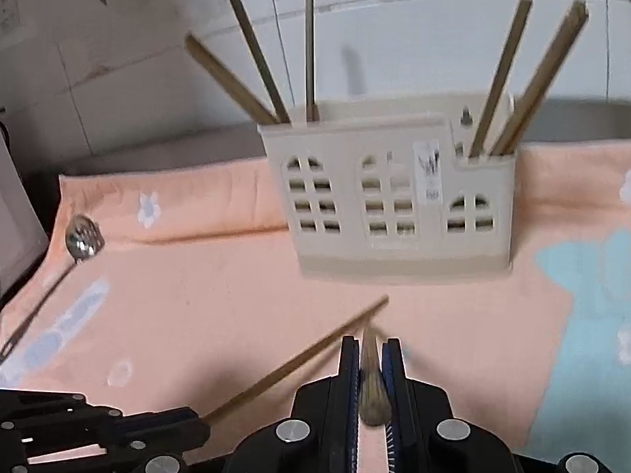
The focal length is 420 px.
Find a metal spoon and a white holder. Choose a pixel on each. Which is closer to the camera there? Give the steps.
Metal spoon: at (84, 241), depth ≈ 48.2 cm
White holder: at (383, 192), depth ≈ 31.2 cm
Compare the depths: 31.2 < 48.2
Answer: white holder
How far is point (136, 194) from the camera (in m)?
0.480
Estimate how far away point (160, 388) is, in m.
0.285
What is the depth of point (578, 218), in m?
0.384
